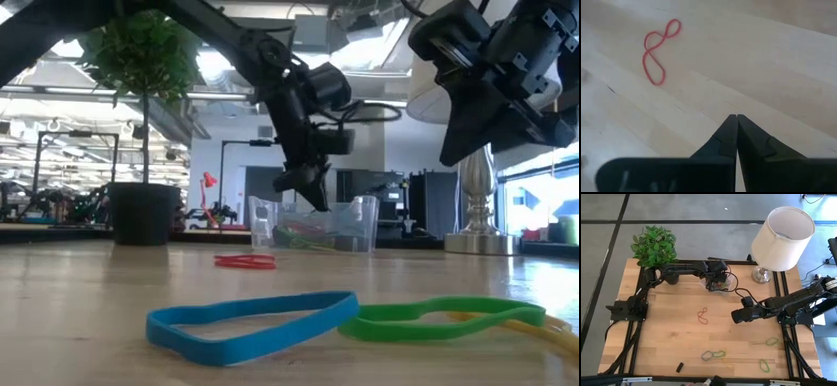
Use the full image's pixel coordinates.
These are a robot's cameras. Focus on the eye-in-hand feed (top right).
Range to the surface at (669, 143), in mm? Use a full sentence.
The surface at (669, 143) appears at a camera distance of 262 millimeters.
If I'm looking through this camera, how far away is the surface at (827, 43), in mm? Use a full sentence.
The surface at (827, 43) appears at a camera distance of 168 millimeters.
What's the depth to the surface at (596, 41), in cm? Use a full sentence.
The surface at (596, 41) has a depth from the camera of 36.7 centimeters.
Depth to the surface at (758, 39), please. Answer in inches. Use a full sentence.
Seen from the camera, the surface at (758, 39) lies at a depth of 8.0 inches.
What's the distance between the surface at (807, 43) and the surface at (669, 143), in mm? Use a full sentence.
The distance of the surface at (807, 43) from the surface at (669, 143) is about 225 millimeters.
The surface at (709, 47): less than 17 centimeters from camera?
No.
